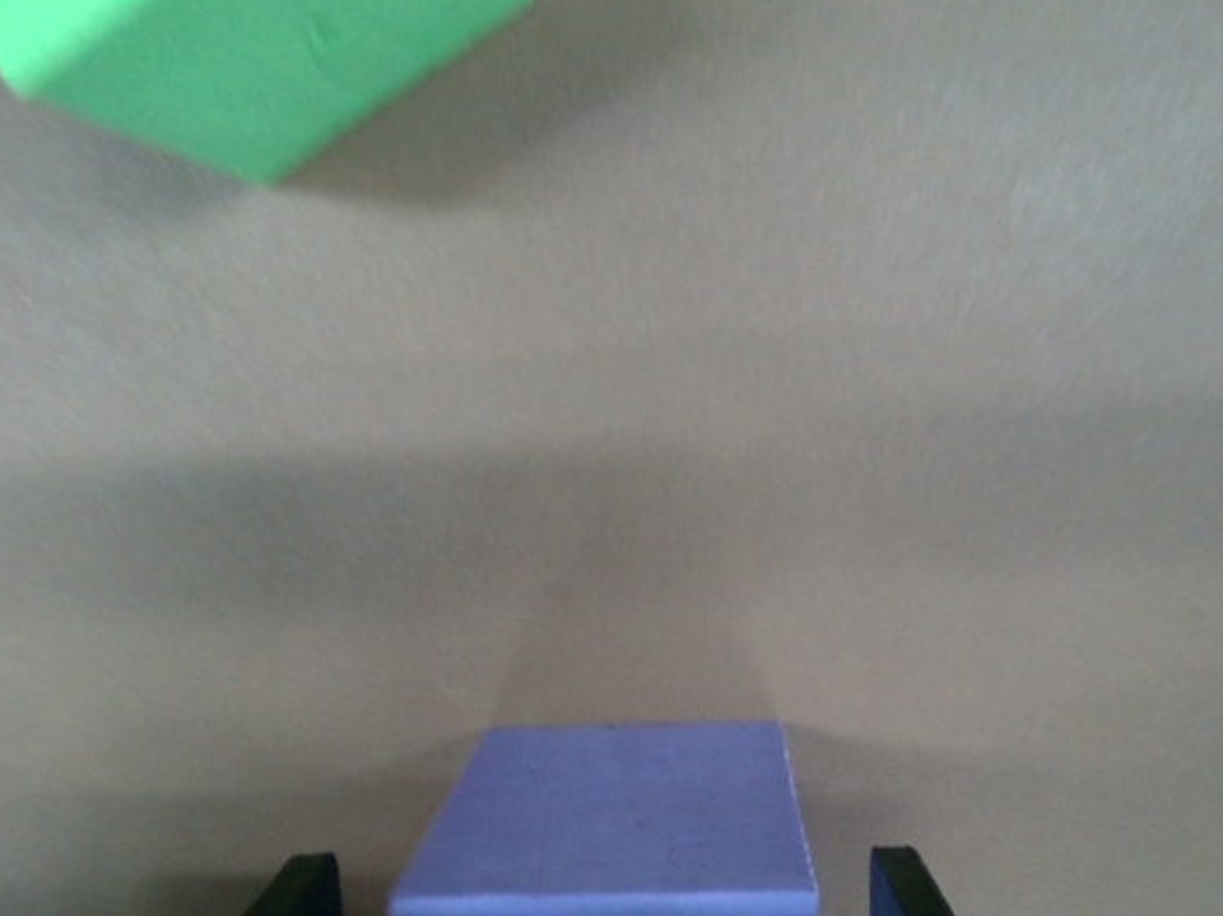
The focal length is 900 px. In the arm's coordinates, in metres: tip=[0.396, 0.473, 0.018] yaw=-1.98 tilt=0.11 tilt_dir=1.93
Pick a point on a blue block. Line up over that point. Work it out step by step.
Blue block: at (605, 905)
Spot straight below the gripper: (606, 865)
Error right in the picture ≈ 0.006 m
Error up in the picture ≈ 0.020 m, after correcting for the viewing angle (in raw pixels, the point is below the landing spot)
Picture right, in the arm's axes = (cos(yaw), sin(yaw)) = (cos(-1.98), sin(-1.98)) = (-0.398, -0.917)
Picture up, in the arm's axes = (-sin(yaw), cos(yaw)) = (0.917, -0.398)
Move = error right × picture right + error up × picture up = 0.006 × (-0.398, -0.917) + 0.020 × (0.917, -0.398) = (0.016, -0.013) m
Goal = tip + move = (0.396, 0.473) + (0.016, -0.013) = (0.412, 0.460) m
Distance to move = √(0.016² + (-0.013)²) = 0.021 m
Lined up to begin with (within 0.02 m)? 0.021 ≥ 0.02, so no
